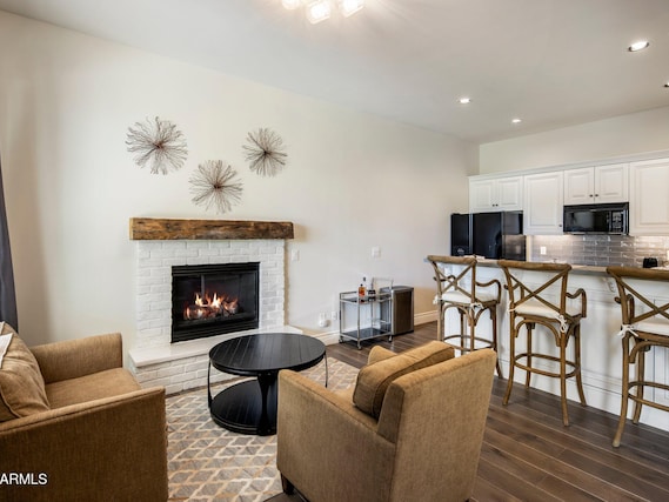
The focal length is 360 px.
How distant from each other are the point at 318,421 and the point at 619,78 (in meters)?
4.44

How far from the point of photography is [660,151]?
171 inches

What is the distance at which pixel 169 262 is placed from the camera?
3.38 meters

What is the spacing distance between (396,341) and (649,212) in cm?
353

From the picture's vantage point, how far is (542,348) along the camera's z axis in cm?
314

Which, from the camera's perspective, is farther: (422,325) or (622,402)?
(422,325)

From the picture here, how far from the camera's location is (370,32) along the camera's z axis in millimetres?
2880

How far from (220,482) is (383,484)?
3.77ft

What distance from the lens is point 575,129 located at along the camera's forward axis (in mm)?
5324

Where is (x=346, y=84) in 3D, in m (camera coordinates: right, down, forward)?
(0.13, -1.81, 3.89)

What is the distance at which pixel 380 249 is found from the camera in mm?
5086

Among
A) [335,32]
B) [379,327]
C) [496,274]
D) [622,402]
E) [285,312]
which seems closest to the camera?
[622,402]

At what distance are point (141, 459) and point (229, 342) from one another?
143 cm

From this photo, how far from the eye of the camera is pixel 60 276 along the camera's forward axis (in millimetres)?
2928

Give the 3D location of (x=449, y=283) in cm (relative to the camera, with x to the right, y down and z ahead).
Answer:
(111, 32, 343)

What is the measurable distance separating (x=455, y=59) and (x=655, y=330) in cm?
268

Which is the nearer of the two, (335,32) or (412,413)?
(412,413)

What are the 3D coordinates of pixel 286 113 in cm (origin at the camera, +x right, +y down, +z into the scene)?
(-55, -158, 414)

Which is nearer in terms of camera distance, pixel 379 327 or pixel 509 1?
pixel 509 1

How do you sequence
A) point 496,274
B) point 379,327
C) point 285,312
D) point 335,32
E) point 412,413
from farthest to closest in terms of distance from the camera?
point 379,327
point 285,312
point 496,274
point 335,32
point 412,413

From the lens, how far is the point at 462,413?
1500 millimetres

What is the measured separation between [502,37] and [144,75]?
3120 mm

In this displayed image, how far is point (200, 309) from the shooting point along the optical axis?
3.66m
